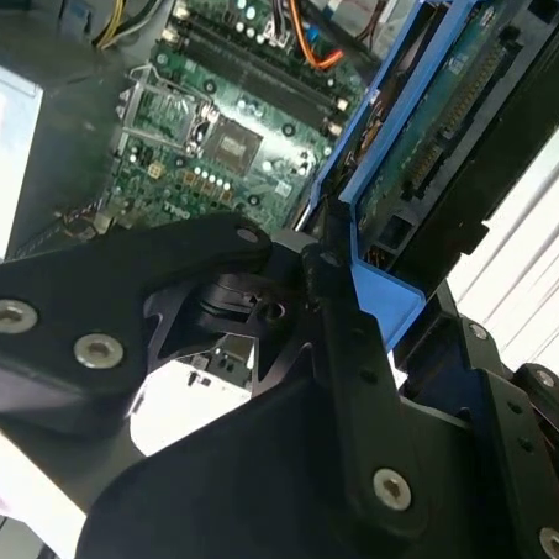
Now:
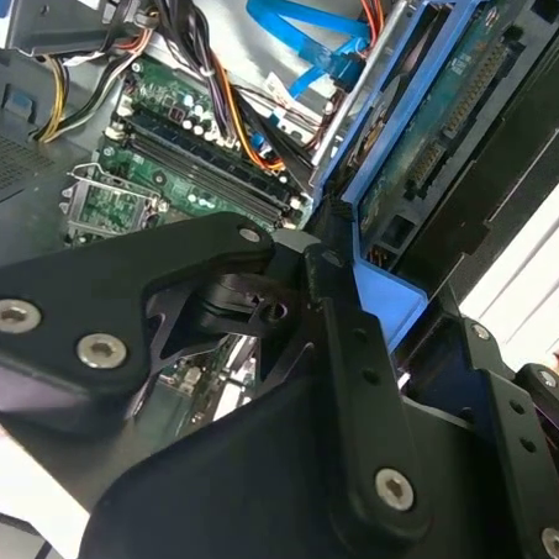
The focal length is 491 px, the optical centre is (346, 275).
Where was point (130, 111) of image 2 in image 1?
[186, 12]
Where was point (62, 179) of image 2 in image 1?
[119, 81]
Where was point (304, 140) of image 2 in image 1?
[357, 30]
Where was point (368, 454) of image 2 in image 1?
on the gripper
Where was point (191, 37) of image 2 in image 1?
out of view
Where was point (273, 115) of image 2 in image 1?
[327, 7]
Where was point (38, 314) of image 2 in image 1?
on the gripper
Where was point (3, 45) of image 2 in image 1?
out of view
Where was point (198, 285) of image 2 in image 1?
on the gripper
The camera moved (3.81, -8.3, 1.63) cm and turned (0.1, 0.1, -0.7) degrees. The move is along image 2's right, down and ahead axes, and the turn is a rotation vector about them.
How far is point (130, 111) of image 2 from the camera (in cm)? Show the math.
Match in image 1: (186, 12)
Lens distortion: small
With the camera's turn undone = (186, 12) rotated by (-0.1, -0.1, 0.7) degrees = (188, 11)
Parallax in y = 11 - 111 = -100 px
Pixels from centre = 11 - 275 = -264 px
Depth = (focal length · move down - pixels from centre · move ahead) / parallax = (491 · (-8.3) - (-264) · 1.63) / (-100) = (-4075.3 - (-430.32)) / (-100) = -3644.98 / (-100) = 36.4 cm
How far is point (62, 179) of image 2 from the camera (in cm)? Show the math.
Match in image 1: (119, 81)
Lens distortion: small
With the camera's turn undone = (119, 81) rotated by (-0.1, -0.1, 0.7) degrees = (120, 79)
Parallax in y = 79 - 179 = -100 px
Pixels from centre = 79 - 275 = -196 px
Depth = (focal length · move down - pixels from centre · move ahead) / parallax = (491 · (-8.3) - (-196) · 1.63) / (-100) = (-4075.3 - (-319.48)) / (-100) = -3755.82 / (-100) = 37.6 cm
